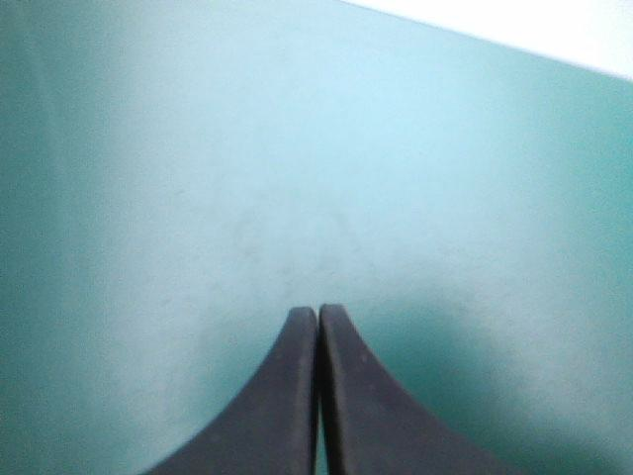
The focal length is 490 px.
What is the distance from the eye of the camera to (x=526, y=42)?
1.987 feet

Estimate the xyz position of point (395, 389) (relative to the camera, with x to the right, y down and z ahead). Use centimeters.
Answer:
(1.3, 2.9, 8.0)

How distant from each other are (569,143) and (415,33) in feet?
0.769

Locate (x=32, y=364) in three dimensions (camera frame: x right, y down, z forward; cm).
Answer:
(-16.9, 9.2, 29.9)

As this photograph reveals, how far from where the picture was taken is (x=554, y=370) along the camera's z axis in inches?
18.45

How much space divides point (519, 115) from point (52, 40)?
0.490m

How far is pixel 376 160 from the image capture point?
18.52 inches

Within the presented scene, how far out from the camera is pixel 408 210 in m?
0.465

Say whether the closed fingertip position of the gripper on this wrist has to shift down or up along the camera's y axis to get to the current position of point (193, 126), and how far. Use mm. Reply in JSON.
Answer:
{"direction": "up", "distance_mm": 103}

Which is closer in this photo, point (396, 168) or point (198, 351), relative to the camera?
point (198, 351)

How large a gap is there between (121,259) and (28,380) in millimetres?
90

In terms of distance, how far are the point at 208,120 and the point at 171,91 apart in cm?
3.7

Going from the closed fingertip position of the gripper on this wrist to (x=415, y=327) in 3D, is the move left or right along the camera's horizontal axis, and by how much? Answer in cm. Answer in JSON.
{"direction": "right", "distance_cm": 8.7}

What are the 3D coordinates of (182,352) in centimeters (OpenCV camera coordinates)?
(-8.9, 9.6, 33.6)

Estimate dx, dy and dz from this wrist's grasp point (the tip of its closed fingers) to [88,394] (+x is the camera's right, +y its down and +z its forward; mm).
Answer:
(-140, 80, 185)

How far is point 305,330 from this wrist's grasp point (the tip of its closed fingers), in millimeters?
20

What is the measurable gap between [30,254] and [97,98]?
0.129m

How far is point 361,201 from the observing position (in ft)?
1.462

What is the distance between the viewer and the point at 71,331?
31.4 centimetres

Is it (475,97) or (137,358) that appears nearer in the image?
(137,358)

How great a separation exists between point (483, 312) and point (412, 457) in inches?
16.85

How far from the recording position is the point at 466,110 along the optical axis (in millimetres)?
549

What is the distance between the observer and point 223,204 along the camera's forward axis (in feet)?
1.271

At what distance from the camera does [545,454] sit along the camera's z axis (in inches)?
16.97

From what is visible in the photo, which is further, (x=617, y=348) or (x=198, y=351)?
(x=617, y=348)
